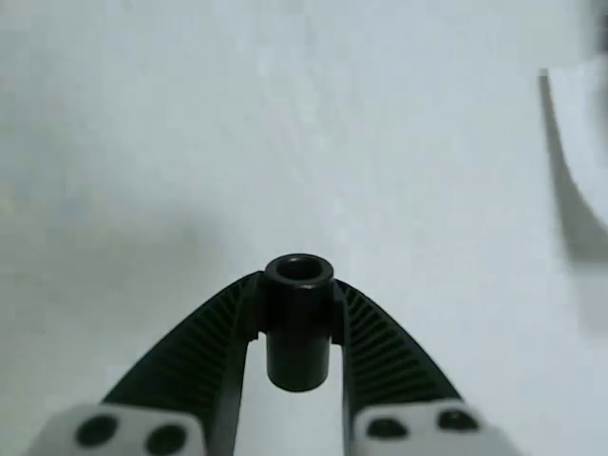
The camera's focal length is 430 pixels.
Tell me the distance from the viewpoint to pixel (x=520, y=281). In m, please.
0.202 m from the camera.

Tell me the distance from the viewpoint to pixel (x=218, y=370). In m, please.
0.090 m from the camera.

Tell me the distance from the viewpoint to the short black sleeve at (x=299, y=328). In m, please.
0.123 m from the camera.

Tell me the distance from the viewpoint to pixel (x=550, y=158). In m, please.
0.201 m from the camera.

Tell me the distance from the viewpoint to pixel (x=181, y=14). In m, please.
0.196 m from the camera.

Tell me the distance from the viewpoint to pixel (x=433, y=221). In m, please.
0.201 m from the camera.

